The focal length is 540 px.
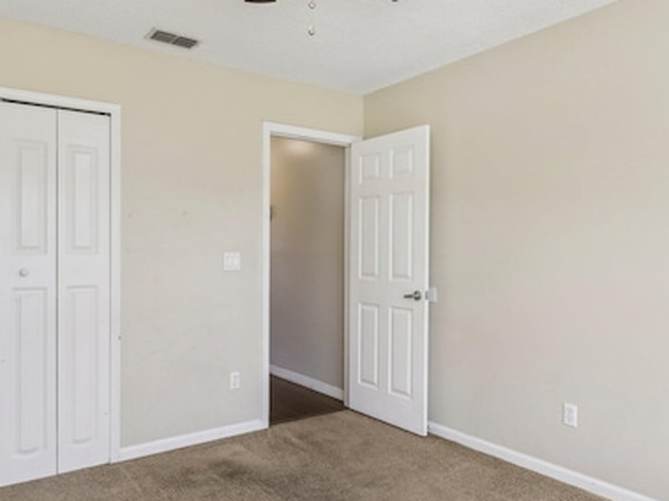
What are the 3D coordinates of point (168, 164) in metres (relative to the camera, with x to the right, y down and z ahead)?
(-1.03, -0.53, 3.26)

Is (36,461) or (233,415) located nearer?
(36,461)

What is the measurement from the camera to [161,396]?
3.24 m

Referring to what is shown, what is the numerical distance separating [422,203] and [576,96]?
1.07m

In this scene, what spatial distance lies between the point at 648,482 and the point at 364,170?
2510 millimetres

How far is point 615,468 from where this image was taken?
9.02 ft

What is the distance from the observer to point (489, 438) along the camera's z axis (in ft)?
10.9

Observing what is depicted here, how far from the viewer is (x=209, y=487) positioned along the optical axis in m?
2.76

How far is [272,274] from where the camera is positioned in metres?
5.24

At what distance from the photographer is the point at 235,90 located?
3.56 metres

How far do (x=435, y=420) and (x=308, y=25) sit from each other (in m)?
2.59

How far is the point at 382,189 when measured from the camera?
151 inches

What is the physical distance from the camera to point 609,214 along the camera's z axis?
2.78m

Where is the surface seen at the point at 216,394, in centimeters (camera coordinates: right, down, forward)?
(-78, 95, 349)

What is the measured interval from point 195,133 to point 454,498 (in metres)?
2.57

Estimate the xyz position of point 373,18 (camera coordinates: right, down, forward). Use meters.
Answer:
(0.20, -1.23, 2.86)

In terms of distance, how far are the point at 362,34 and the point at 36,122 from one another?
1.86 metres

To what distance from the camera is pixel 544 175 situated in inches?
121

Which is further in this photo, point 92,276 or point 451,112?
point 451,112

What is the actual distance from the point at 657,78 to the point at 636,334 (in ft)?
3.97

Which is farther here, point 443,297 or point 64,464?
point 443,297
